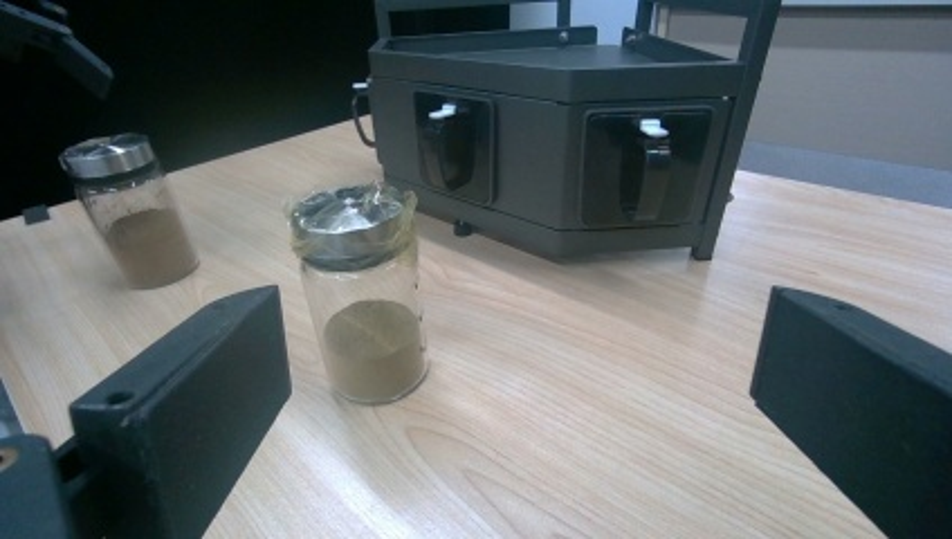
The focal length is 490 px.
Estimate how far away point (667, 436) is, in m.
0.26
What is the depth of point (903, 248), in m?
0.42
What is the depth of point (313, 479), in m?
0.25
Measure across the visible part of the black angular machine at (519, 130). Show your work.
Actual size ≈ 33.0 cm
Edges: (373, 130), (744, 130)
Size in pixels = 744 − 373 = 371 px
